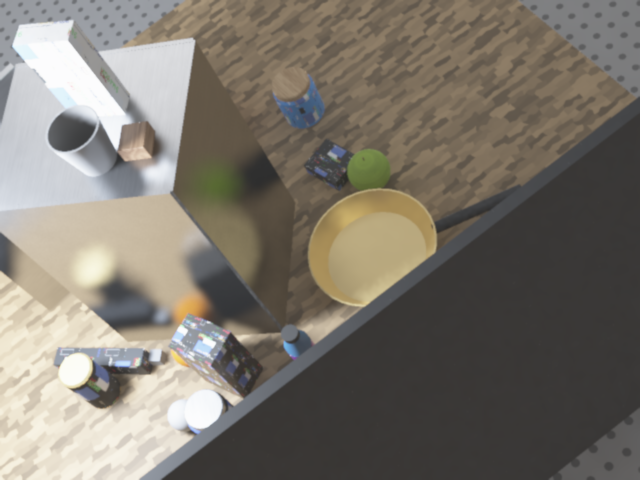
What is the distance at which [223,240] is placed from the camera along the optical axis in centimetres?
164.2

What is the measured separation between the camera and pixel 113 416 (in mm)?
1914

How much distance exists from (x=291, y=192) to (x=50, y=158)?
1.925 ft

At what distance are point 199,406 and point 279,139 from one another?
2.018 ft

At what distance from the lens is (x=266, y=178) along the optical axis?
1867mm

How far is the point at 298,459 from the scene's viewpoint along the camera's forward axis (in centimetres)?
152.2

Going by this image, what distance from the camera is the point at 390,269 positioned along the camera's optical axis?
74.29 inches

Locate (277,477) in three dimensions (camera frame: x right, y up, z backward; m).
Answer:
(-0.063, -0.349, -1.523)

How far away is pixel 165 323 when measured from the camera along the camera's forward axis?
1890 millimetres

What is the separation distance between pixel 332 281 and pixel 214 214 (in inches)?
14.46

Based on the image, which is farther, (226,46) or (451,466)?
(226,46)

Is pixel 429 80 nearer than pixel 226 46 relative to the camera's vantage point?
Yes

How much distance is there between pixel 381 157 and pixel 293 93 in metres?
0.225

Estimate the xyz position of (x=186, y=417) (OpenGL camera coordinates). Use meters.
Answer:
(-0.225, -0.299, -1.746)

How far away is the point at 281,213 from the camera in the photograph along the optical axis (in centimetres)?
193.3

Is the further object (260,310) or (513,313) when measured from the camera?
(260,310)

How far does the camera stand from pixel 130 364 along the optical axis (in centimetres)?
190.1
